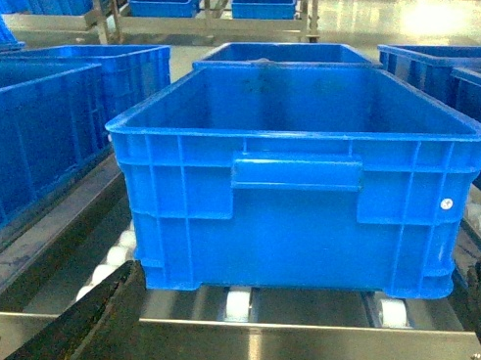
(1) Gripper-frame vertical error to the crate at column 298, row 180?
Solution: 8.2 centimeters down
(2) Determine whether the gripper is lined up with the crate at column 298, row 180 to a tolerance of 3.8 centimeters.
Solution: no
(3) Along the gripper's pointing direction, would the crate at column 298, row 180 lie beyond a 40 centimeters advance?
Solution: no
